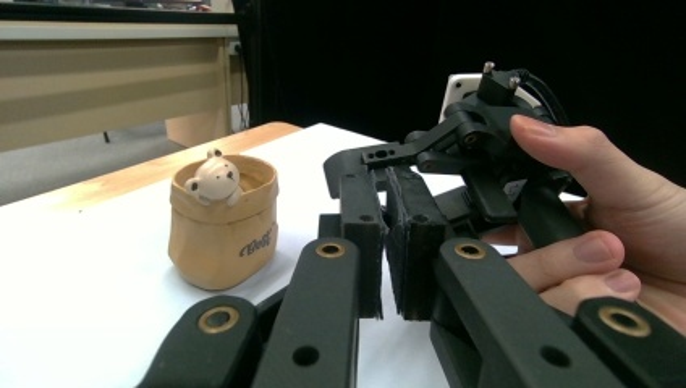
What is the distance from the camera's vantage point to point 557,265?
0.501 feet

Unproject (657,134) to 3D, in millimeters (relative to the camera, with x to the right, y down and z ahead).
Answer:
(555, -104, 613)

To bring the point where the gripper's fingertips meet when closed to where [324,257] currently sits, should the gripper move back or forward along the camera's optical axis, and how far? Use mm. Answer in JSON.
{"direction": "back", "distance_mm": 38}

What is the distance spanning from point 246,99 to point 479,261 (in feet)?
6.512

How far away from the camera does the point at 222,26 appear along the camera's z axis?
5.335 feet

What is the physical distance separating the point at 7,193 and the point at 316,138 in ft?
5.840

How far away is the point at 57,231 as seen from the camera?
304mm

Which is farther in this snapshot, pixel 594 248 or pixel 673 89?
pixel 673 89

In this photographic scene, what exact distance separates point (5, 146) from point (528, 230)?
162.5cm

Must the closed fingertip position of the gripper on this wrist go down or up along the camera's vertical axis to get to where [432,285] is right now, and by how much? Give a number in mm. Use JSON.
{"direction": "down", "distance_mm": 21}

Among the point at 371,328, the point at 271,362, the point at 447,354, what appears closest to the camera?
the point at 271,362

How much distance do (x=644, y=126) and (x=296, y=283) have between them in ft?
2.602

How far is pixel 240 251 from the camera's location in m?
0.250

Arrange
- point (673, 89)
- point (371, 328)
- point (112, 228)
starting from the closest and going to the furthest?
1. point (371, 328)
2. point (112, 228)
3. point (673, 89)

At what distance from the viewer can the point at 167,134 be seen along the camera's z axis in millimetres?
2288

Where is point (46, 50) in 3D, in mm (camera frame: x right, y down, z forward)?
(-1012, -489, 1189)

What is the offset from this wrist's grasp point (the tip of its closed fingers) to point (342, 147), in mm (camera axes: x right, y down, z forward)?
(-11, -72, 423)

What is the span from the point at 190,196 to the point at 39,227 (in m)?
0.187

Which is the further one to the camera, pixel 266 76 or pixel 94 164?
pixel 94 164

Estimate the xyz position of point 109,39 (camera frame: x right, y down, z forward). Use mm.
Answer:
(-886, -586, 1320)

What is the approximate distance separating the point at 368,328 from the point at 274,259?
0.333 ft

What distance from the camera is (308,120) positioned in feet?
4.242

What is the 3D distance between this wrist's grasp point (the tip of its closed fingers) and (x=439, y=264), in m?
0.039

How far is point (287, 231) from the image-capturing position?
1.105 ft

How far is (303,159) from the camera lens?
0.488m

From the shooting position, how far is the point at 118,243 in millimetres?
299

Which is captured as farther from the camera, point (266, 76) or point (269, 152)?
point (266, 76)
